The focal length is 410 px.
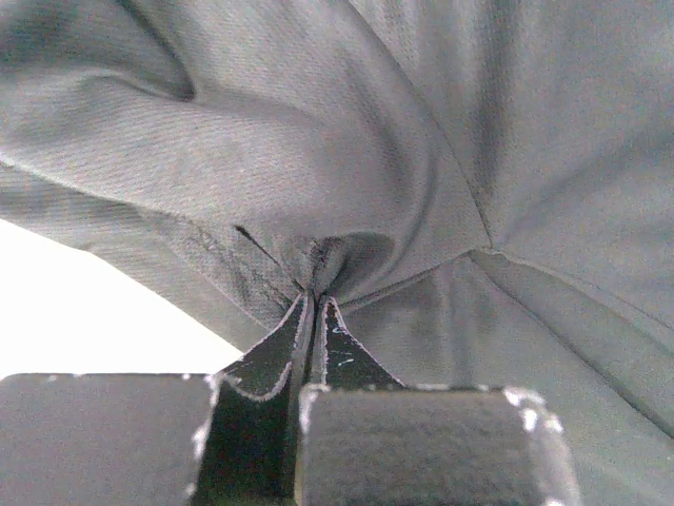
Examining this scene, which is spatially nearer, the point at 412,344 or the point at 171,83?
the point at 171,83

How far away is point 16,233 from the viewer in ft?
0.548

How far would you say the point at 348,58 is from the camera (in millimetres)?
126

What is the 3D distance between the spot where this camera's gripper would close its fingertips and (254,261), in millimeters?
30

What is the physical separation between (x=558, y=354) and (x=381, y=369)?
0.132m

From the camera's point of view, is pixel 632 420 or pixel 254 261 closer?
pixel 254 261

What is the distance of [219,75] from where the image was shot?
5.16 inches

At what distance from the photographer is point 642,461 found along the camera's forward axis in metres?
0.204

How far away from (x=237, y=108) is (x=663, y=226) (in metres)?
0.155

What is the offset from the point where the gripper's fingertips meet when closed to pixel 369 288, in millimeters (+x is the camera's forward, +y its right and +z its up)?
(9, 19, 5)

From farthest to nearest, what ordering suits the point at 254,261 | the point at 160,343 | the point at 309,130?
1. the point at 160,343
2. the point at 254,261
3. the point at 309,130

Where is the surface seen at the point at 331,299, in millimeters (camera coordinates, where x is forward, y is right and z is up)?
(137, -1, -15)

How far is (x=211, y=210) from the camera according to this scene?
0.466 feet

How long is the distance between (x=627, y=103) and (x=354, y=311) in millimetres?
117

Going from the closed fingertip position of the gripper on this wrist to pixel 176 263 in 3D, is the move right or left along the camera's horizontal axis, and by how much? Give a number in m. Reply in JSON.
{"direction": "left", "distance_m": 0.056}

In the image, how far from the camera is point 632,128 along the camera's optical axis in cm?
13.4

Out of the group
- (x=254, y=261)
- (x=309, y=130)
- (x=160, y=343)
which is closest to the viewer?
(x=309, y=130)

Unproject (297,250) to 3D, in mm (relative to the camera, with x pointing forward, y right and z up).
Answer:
(150, -14, 2)

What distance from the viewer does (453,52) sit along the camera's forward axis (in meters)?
0.126

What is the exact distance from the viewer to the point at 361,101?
13.2 centimetres

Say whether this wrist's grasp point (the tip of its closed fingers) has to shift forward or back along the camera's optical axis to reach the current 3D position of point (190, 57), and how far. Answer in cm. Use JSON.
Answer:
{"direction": "back", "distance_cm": 1.9}

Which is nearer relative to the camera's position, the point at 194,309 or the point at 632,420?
the point at 194,309

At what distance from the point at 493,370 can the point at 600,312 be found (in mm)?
50

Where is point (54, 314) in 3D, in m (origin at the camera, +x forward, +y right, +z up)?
(0.186, -0.128, -0.027)

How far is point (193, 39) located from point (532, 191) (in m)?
0.122

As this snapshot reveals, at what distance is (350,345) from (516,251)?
89 mm

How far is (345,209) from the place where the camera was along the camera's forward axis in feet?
0.464
